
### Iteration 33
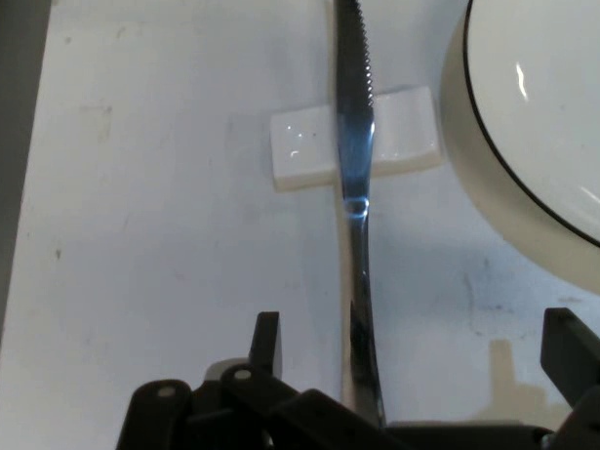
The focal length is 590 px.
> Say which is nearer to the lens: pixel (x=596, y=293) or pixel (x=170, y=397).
Pixel (x=170, y=397) is closer.
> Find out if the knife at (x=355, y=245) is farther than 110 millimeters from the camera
yes
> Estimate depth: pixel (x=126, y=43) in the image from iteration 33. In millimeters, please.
The camera is 319 millimeters from pixel (x=126, y=43) in the image from iteration 33.

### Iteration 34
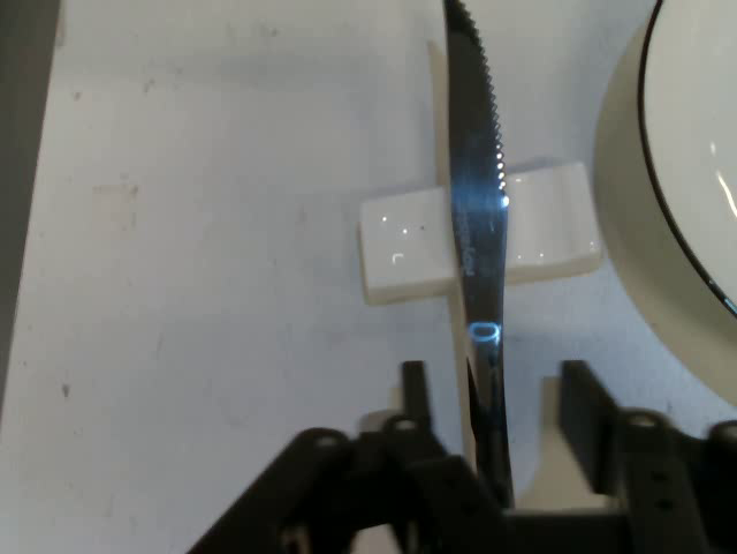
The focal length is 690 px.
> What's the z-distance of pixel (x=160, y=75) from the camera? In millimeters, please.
280 millimeters or so.
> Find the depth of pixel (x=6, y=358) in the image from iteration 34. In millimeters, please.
Somewhere near 270 millimeters.
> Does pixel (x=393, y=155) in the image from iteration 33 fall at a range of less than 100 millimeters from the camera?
no
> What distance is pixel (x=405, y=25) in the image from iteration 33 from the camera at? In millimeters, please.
It's about 281 millimeters away.
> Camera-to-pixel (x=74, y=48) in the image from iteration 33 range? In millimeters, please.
Estimated at 326 millimeters.
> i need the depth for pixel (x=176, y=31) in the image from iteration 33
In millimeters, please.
Around 313 millimeters.
